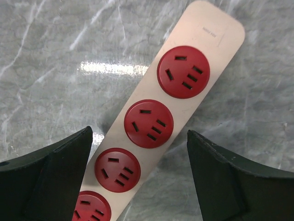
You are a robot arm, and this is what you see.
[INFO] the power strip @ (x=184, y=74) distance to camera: 12.5 cm
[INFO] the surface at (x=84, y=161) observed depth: 13.2 cm
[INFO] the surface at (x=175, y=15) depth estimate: 14.9 cm
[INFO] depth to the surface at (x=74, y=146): 11.4 cm
